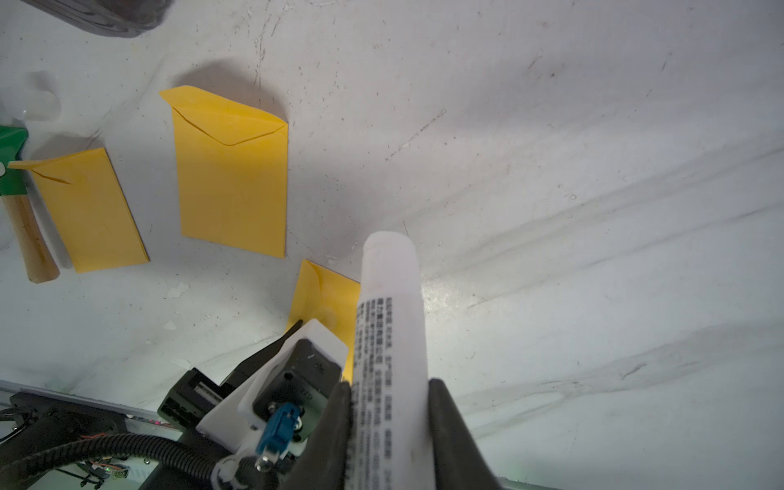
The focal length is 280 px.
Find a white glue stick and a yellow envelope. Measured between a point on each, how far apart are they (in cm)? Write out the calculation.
White glue stick: pixel (390, 443), depth ≈ 6.7 cm
Yellow envelope: pixel (230, 138), depth ≈ 23.4 cm
Offset in the image plane ≈ 18.5 cm
Depth offset = 23.4 − 6.7 = 16.7 cm
Distance = √(offset in the image plane² + depth offset²) = √(18.5² + 16.7²) = 24.9 cm
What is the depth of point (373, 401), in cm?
7.6
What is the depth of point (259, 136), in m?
0.23
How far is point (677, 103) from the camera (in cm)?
17.1
